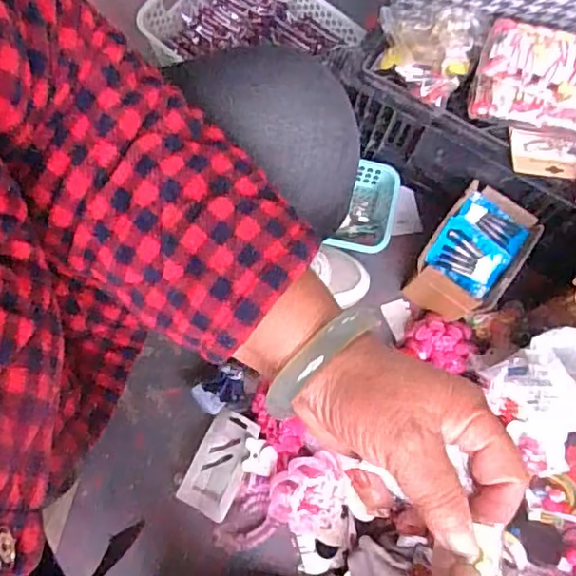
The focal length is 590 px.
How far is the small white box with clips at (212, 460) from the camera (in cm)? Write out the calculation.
Edges: (245, 416), (197, 511)
Physical span ≈ 13.1 cm
Apparent span = √((245 − 197)² + (511 − 416)²) = 106 px
Depth = focal length × physical span ÷ apparent span = 590 × 13.1 ÷ 106 = 72.9 cm
